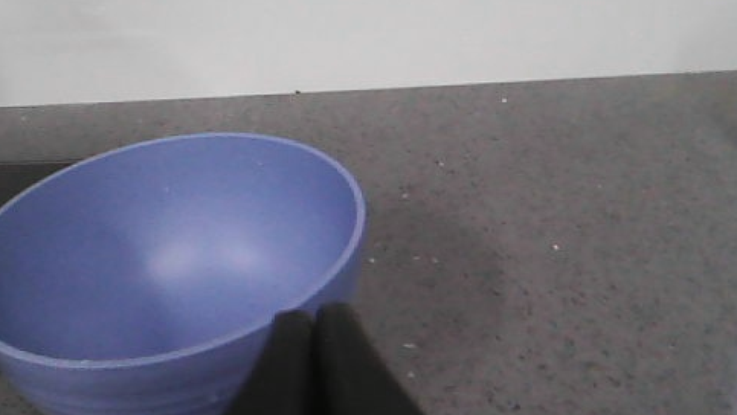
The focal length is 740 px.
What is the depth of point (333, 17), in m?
0.541
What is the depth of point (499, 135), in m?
0.471
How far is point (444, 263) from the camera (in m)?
0.363
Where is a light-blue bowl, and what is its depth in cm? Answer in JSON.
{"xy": [124, 289], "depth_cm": 33.2}
